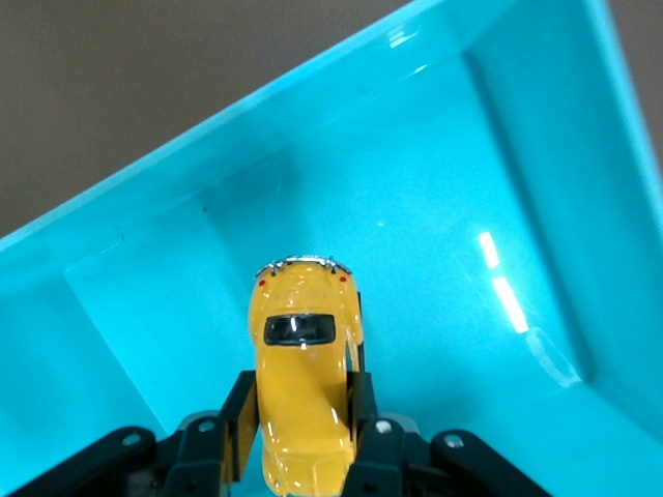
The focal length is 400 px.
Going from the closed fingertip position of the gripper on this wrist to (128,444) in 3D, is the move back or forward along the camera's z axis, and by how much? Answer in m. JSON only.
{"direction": "back", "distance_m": 0.058}

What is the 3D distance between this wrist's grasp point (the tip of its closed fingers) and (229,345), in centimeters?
12.5

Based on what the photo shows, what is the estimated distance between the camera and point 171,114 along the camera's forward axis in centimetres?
23.7

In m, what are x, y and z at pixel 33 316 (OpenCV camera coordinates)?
(-0.184, 0.041, 0.244)

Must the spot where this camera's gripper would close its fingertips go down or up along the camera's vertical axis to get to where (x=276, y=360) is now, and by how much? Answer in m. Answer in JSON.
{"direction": "up", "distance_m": 0.019}

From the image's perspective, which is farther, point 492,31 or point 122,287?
point 122,287

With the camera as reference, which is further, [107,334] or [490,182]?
[107,334]

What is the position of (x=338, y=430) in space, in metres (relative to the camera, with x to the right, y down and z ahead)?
(0.002, 0.067, 0.148)

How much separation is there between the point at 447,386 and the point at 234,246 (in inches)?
6.59

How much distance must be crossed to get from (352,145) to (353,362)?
129mm

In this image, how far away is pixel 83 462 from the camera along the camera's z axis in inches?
3.96

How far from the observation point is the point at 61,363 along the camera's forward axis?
0.248 metres

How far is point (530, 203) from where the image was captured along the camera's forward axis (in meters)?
0.229

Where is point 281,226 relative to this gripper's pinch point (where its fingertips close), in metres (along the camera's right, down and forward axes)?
(-0.022, -0.075, 0.085)

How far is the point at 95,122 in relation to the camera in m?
0.242

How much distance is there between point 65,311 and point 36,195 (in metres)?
0.078

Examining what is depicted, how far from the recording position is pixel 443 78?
22.0cm

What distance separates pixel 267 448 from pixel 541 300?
0.608ft

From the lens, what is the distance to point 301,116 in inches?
8.06

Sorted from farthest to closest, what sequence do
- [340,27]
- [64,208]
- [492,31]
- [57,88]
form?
1. [57,88]
2. [340,27]
3. [492,31]
4. [64,208]

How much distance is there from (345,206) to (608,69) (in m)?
0.143

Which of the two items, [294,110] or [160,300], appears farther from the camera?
[160,300]

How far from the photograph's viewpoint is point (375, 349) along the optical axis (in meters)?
0.264

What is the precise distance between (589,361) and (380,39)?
0.231 m

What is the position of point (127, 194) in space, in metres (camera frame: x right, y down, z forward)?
(-0.096, -0.026, 0.187)

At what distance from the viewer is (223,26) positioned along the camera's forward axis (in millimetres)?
223

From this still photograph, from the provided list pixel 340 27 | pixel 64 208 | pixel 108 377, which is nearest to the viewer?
pixel 64 208
